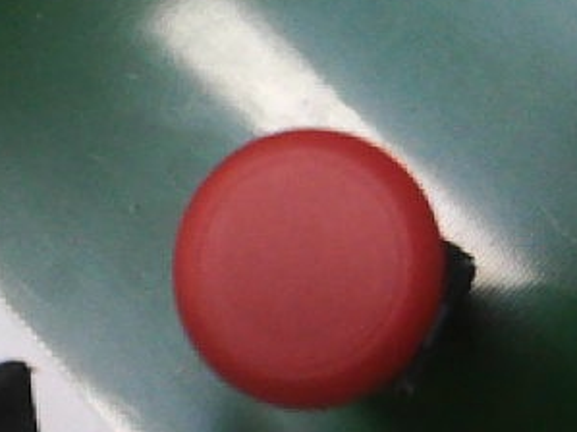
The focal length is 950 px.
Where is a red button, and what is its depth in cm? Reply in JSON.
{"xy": [311, 255], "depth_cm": 13.3}
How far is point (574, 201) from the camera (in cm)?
19.2
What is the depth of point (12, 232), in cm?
21.4
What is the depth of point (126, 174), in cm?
21.1
